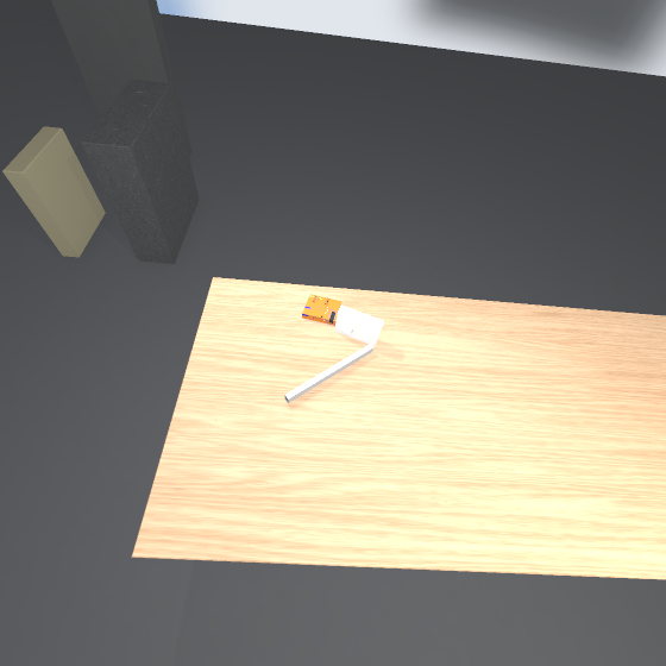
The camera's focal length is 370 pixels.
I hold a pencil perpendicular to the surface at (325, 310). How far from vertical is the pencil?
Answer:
13 deg
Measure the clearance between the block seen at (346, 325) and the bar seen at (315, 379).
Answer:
11 mm
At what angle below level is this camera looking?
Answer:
56 deg
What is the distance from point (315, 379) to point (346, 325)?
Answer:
165 mm
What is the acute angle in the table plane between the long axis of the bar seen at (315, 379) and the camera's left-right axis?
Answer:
36 deg
